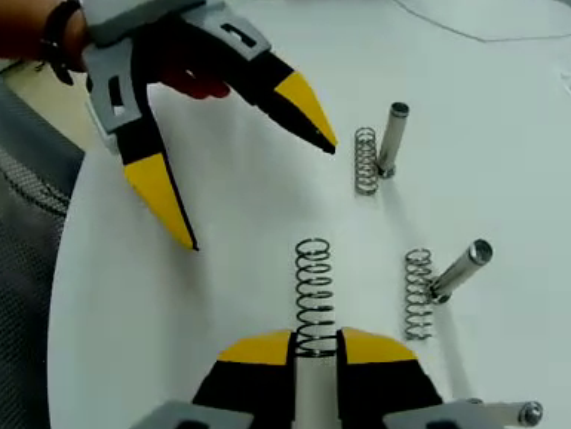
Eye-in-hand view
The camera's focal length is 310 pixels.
Between pixel <214, 144> and the spring near <312, 294>, what's the distance? Roughly is fine.
5 inches.

How far does pixel <197, 361> lie from the point of view of this shot? Roughly is fine.
6 inches.

Determine whether pixel <490, 171> is positioned farther from the camera than pixel <485, 357>.
Yes.

Pixel <292, 305> or pixel <214, 144>, farther from camera?
Pixel <214, 144>.

whats closer to the camera the spring near <312, 294> or pixel <340, 103>
The spring near <312, 294>.

What's the z-distance of pixel <552, 15> from the camera? Roughly is fine.
17 inches.

